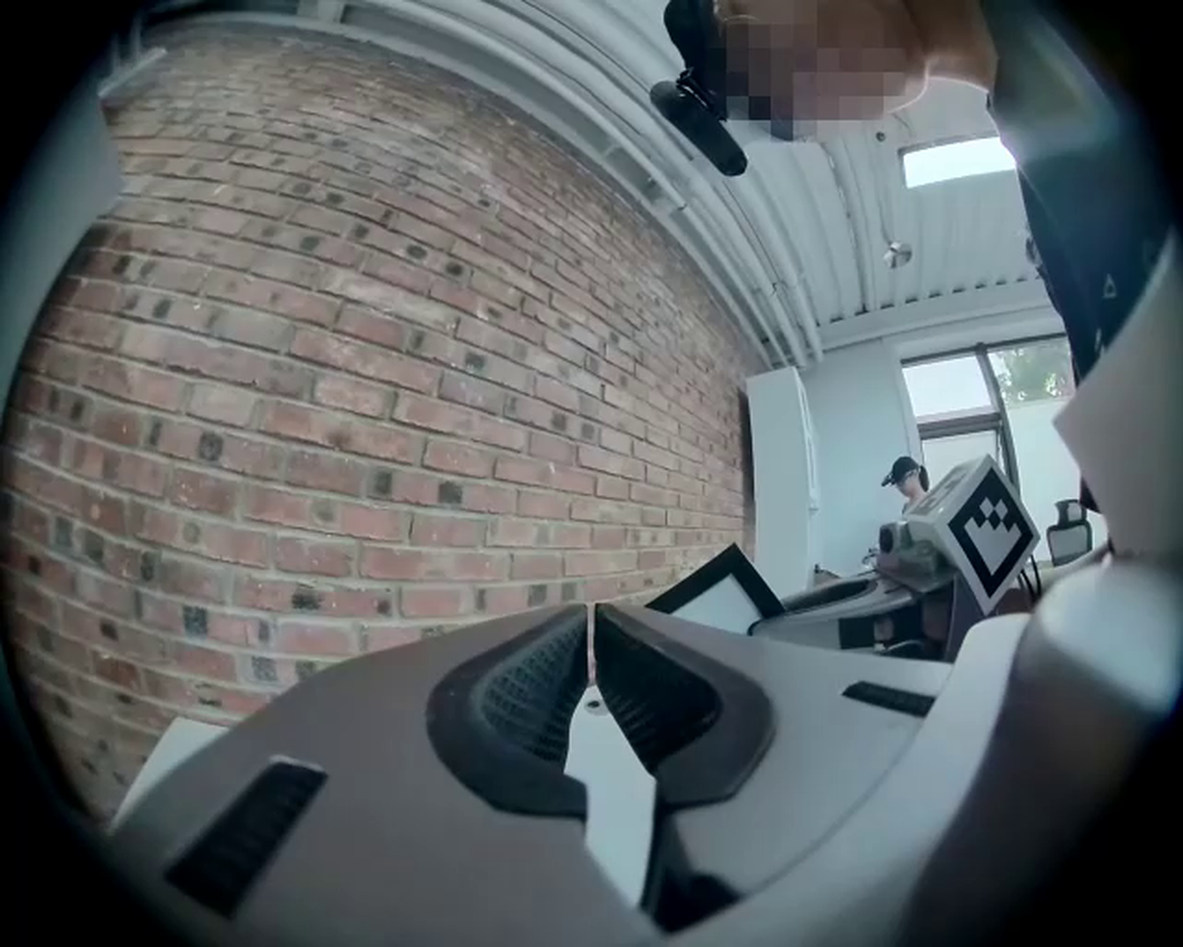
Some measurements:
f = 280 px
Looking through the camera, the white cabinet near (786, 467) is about 1.19 m away.
